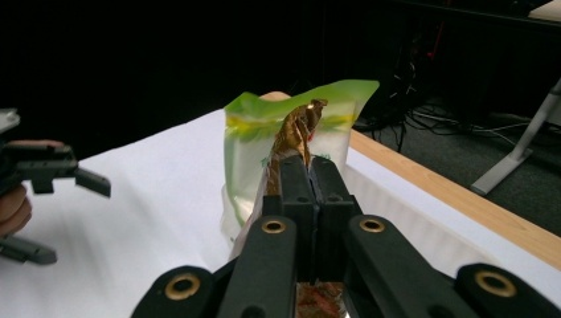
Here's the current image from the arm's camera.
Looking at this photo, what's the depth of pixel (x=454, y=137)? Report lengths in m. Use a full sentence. Looking through the camera, pixel (x=454, y=137) is about 1.65 metres away.
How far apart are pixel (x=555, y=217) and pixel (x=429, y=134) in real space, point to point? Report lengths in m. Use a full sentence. The straight-line distance between pixel (x=555, y=217) and pixel (x=429, y=134) is 0.68 metres.
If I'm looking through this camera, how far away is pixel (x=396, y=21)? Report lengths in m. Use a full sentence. The range from the camera to pixel (x=396, y=21) is 1.37 metres.
